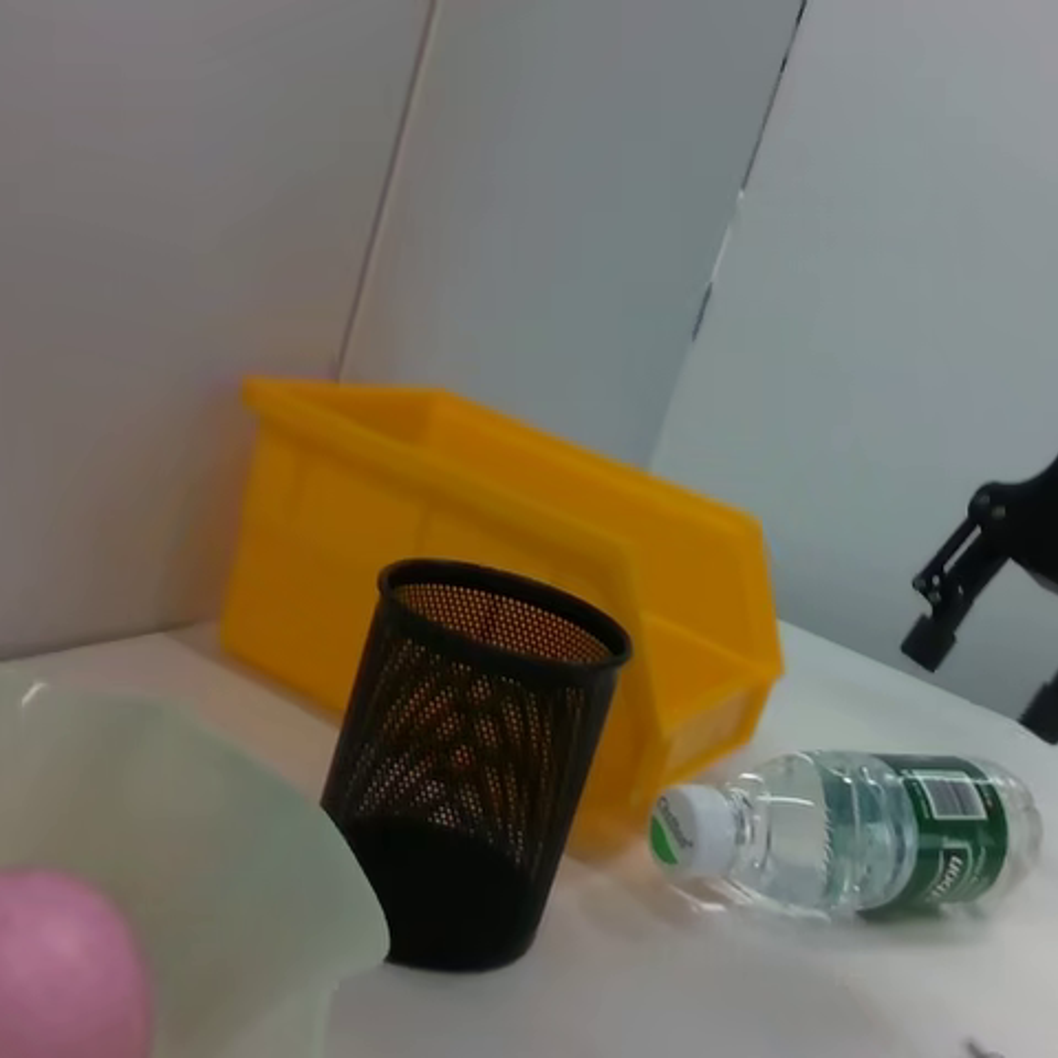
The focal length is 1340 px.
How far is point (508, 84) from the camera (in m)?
0.659
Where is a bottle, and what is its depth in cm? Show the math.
Location: (860, 829)
Edge pixels: (841, 916), (849, 753)
Apparent size = √((849 - 841)² + (916 - 753)²) = 163 px
Physical size ≈ 6.1 cm
Depth = focal length × physical size / apparent size = 1340 × 6.1 / 163 = 50.1 cm
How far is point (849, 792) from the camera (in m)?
0.504
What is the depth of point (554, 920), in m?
0.455
